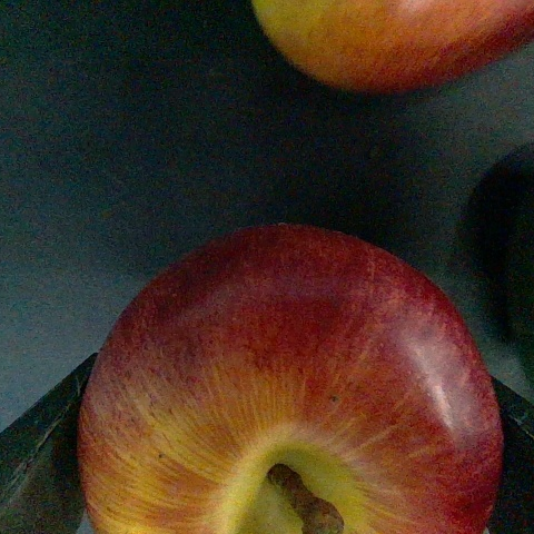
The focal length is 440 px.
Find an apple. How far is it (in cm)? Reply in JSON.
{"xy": [290, 384], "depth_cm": 6.3}
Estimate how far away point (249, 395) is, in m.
0.06
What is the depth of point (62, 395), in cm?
8.0
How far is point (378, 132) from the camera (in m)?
0.15
